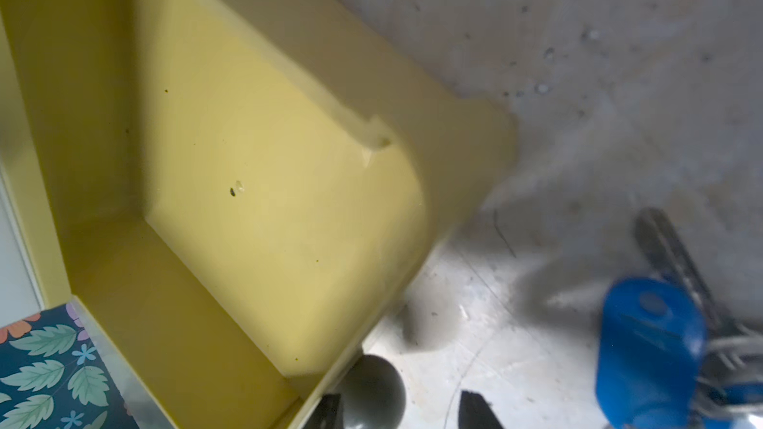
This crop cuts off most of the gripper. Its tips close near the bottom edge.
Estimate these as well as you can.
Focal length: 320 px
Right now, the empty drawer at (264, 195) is 9.9 centimeters from the gripper tips.
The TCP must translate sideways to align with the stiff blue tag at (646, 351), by 6.9 centimeters to the right.
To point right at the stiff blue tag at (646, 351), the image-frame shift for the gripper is up.
